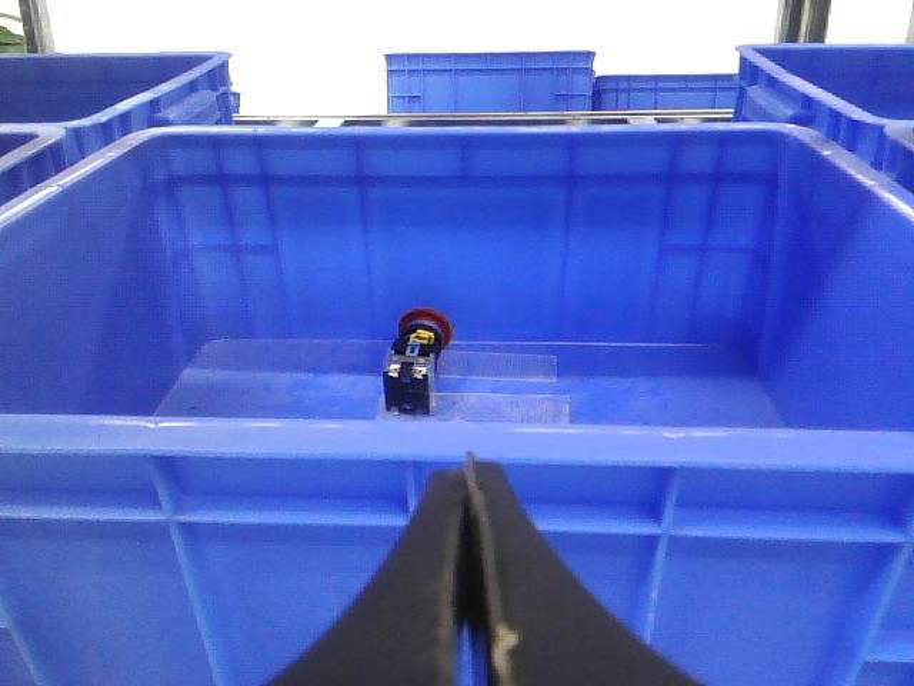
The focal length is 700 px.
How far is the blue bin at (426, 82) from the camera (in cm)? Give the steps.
True size ~ 41.7 cm
Edge pixels: (387, 83), (592, 81)
Size in the image = sqrt((592 - 387)**2 + (83 - 81)**2) = 205 px
Depth = focal length * true size / size in the image = 700 * 41.7 / 205 = 142.4 cm
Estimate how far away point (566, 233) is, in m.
0.480
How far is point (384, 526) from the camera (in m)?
0.199
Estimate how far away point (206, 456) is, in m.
0.189
